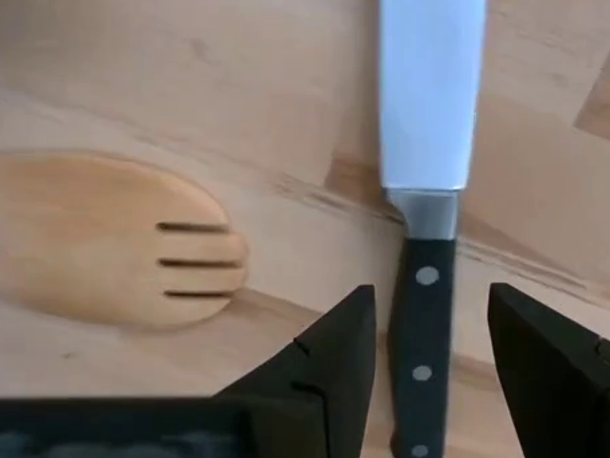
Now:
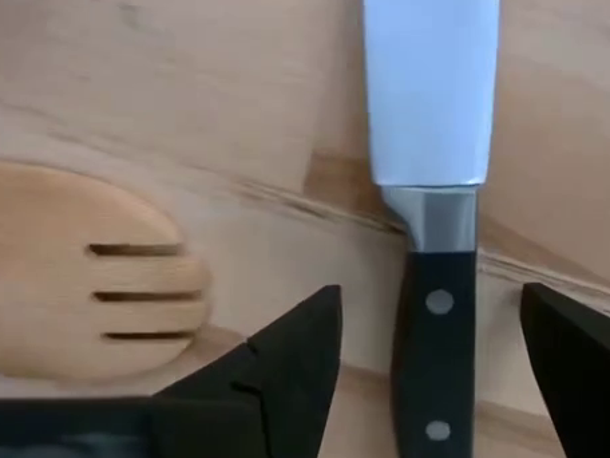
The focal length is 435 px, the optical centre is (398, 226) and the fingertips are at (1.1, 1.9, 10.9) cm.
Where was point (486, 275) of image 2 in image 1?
[462, 256]
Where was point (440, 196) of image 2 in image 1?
[431, 197]
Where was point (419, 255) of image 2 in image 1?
[413, 240]
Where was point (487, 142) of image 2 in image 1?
[467, 160]
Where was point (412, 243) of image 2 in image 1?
[408, 231]
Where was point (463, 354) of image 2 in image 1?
[442, 315]
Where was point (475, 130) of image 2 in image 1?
[458, 150]
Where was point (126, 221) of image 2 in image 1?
[187, 205]
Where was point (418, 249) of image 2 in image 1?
[412, 236]
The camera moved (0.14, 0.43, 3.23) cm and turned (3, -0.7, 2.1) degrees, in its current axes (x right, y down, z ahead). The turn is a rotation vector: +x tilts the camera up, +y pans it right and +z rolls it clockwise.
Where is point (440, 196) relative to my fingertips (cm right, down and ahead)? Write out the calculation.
In image 1: (431, 197)
Lens distortion: small
Corrected for the turn = (431, 197) rotated by (-3, 0.7, -2.1) degrees = (436, 219)
Shift in y = 219 - 196 = 23 px
Pixels from centre = 219 - 226 = -7 px
Depth = (focal length * move down - pixels from centre * move ahead) / shift = (435 * 0.43 - (-7) * 3.23) / 23 = (187.05 - (-22.61)) / 23 = 209.66 / 23 = 9.1 cm
Right of the camera = (x - centre x) * depth / focal length = (440 - 398) * 9.1 / 435 = 0.9 cm
Down from the camera = (y - centre y) * depth / focal length = (196 - 226) * 9.1 / 435 = -0.6 cm
Offset = (right, down, depth) - fingertips = (0.9, -0.6, 9.1) - (1.1, 1.9, 10.9) = (-0.2, -2.5, -1.8) cm
Between the fingers? no
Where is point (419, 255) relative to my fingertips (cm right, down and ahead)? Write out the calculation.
In image 1: (413, 240)
Lens distortion: small
Corrected for the turn = (413, 240) rotated by (-3, 0.7, -2.1) degrees = (419, 262)
Shift in y = 262 - 255 = 7 px, too small to triangulate
Estimated depth ≈ 9.5 cm
Right of the camera = (x - centre x) * depth / focal length = (419 - 398) * 9.5 / 435 = 0.5 cm
Down from the camera = (y - centre y) * depth / focal length = (255 - 226) * 9.5 / 435 = 0.6 cm
Offset = (right, down, depth) - fingertips = (0.5, 0.6, 9.5) - (1.1, 1.9, 10.9) = (-0.6, -1.3, -1.4) cm
Between the fingers? maybe
